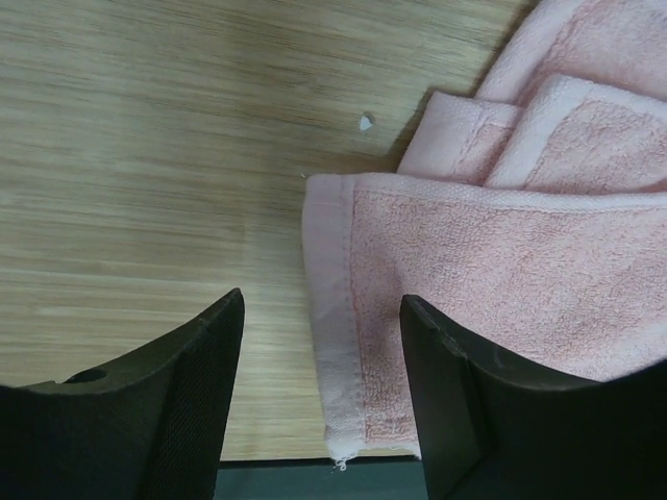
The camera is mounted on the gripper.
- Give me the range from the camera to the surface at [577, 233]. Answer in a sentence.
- The range from the camera to the surface at [577, 233] is 0.159m.
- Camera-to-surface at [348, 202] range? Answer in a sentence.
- Seen from the camera, the surface at [348, 202] lies at a depth of 0.143m.
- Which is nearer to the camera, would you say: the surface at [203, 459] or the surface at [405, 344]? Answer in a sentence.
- Between the surface at [203, 459] and the surface at [405, 344], the one that comes first in depth is the surface at [203, 459].
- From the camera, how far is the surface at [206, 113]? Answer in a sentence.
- The surface at [206, 113] has a depth from the camera of 0.127m.
